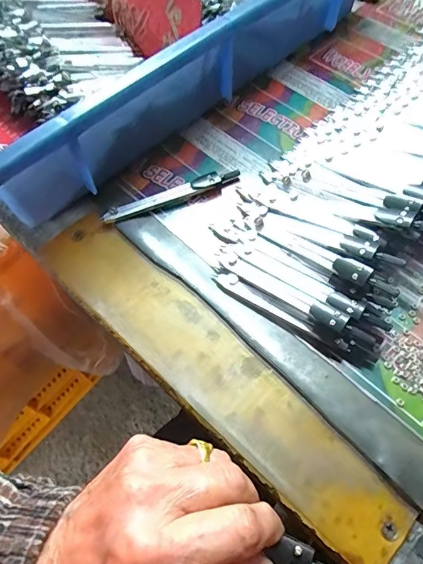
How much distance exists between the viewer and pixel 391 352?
9.86 inches

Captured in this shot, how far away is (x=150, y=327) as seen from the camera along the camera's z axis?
0.870 ft

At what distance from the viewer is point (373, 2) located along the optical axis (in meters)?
0.436

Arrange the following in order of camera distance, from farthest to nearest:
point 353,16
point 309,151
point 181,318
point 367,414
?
point 353,16, point 309,151, point 181,318, point 367,414

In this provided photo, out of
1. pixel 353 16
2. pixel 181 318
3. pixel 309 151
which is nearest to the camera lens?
pixel 181 318

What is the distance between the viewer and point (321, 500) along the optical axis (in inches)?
8.38

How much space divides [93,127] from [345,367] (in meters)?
0.225

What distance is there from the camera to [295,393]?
0.241m

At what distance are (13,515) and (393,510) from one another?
0.642 ft

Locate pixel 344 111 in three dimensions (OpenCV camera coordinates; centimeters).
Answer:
(11.4, -14.6, 34.4)

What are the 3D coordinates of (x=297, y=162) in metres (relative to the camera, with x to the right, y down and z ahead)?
(0.067, -0.093, 0.314)

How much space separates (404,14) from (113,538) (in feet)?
1.724

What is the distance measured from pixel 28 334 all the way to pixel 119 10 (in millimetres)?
398

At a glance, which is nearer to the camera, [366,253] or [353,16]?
[366,253]

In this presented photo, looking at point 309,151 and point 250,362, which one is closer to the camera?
point 250,362

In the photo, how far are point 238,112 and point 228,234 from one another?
137mm

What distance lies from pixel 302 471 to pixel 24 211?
24.7cm

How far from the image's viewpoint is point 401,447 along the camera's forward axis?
22.1 centimetres

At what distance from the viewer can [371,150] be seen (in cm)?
30.2

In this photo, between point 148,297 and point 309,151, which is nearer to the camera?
point 148,297

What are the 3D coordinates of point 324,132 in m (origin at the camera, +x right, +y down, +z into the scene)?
(0.093, -0.123, 0.331)

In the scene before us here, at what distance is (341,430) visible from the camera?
227 millimetres

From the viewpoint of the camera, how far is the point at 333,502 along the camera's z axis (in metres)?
0.213
